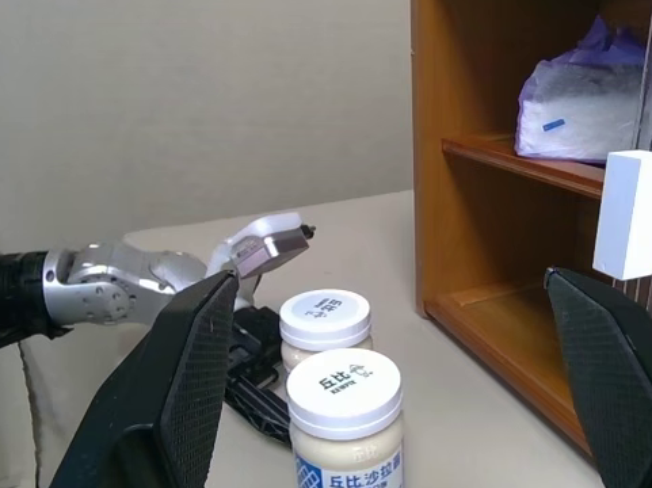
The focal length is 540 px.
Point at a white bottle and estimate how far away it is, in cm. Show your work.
Position in the image: (343, 392)
Opposite edges: (291, 438), (402, 433)
Apparent size = √((402 − 291)² + (438 − 433)²) = 111 px
Actual size ≈ 5.2 cm
Distance from the camera = focal length × actual size / apparent size = 540 × 5.2 / 111 = 25.3 cm
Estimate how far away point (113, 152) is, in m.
0.914
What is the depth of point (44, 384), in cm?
104.0
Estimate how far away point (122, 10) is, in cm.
85.1
